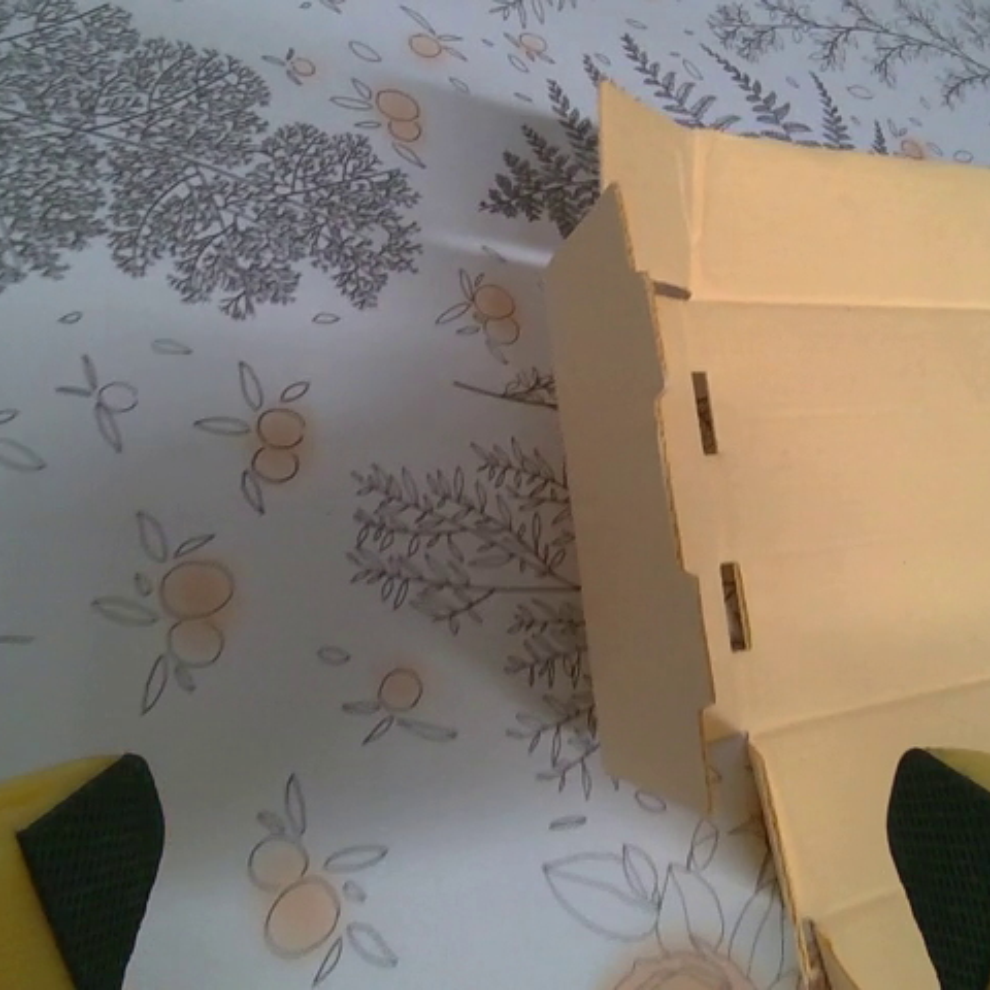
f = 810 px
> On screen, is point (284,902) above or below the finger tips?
Below.
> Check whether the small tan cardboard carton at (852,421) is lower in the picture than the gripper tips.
No.
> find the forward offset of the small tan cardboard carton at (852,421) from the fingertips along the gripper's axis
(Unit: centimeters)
Approx. 12.3 cm.
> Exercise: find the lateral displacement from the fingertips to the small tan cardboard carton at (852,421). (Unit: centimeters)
Right by 8.6 cm.
